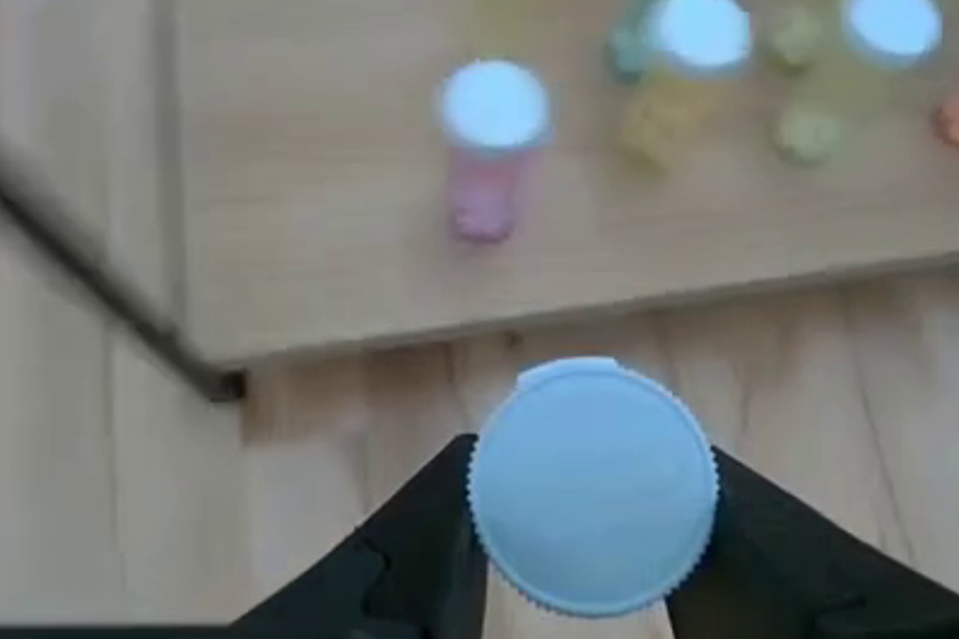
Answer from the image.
The physical width of the wide white cap seen at (593, 483) comes out to 0.026 m.
Measured across, the pink bottle seen at (492, 104) comes to 0.023 m.
Looking through the camera, the wide white cap seen at (593, 483) is about 0.084 m away.
